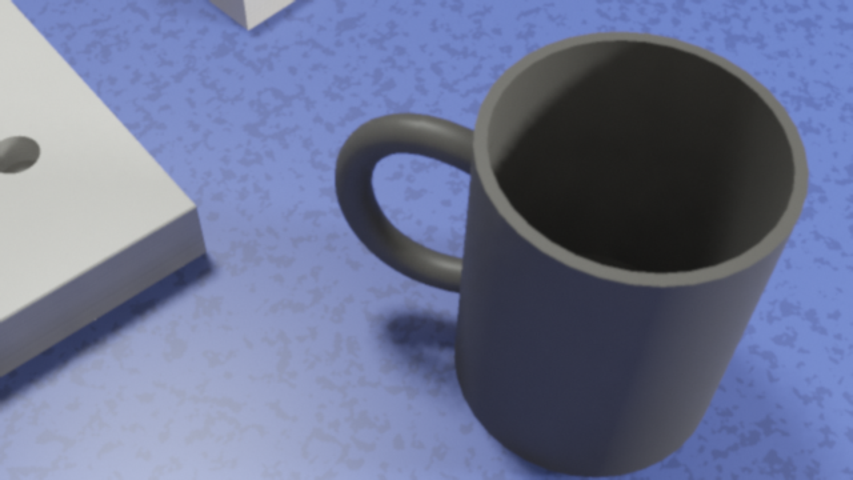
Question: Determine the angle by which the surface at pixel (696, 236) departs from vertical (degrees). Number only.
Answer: 0

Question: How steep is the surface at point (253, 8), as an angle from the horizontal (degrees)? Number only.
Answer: 90

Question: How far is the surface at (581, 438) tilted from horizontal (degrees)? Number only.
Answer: 90

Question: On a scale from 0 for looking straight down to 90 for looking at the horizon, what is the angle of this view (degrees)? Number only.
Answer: 36

